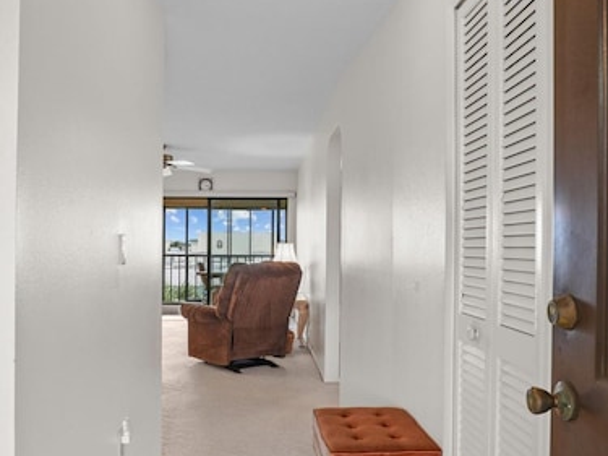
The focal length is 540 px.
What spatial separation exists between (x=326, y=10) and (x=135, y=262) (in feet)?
5.70

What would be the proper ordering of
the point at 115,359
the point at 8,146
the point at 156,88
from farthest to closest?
the point at 156,88 → the point at 115,359 → the point at 8,146

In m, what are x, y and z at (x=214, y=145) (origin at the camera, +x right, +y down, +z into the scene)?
(-1.14, -1.04, 6.81)

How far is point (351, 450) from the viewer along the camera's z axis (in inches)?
81.9

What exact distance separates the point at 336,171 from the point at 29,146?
13.3 feet

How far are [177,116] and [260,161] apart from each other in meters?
2.93

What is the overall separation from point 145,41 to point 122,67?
492 mm

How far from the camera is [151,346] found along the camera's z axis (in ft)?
8.83

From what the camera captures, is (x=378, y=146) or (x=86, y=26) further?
(x=378, y=146)

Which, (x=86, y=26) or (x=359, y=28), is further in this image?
(x=359, y=28)

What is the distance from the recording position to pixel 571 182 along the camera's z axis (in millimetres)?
1068

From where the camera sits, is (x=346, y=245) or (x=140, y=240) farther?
(x=346, y=245)

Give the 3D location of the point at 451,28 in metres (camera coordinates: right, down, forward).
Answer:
(0.54, -0.73, 2.07)

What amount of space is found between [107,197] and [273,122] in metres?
3.90

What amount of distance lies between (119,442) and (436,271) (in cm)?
140

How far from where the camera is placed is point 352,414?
8.09ft

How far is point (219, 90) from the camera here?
4515 millimetres

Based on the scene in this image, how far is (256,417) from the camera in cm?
396

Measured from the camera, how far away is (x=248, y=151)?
7.32 metres

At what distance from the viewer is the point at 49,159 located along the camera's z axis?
138cm

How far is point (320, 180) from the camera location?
19.0 ft

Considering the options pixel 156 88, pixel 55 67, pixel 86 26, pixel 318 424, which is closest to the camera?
pixel 55 67

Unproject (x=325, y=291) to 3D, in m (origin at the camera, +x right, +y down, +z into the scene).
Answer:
(0.19, 0.62, 5.34)
